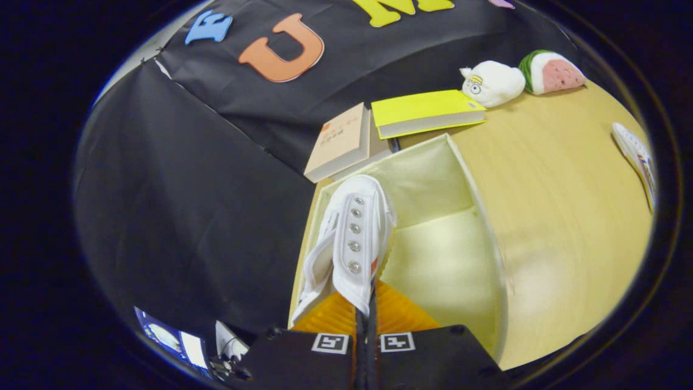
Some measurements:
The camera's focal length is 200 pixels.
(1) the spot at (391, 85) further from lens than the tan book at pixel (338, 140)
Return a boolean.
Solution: true
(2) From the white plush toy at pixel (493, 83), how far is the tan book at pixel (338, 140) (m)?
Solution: 0.427 m
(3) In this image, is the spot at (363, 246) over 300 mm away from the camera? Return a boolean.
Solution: false
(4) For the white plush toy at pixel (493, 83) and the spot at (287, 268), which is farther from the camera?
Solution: the spot at (287, 268)
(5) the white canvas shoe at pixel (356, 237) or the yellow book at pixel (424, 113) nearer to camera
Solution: the white canvas shoe
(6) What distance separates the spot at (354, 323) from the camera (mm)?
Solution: 79 mm
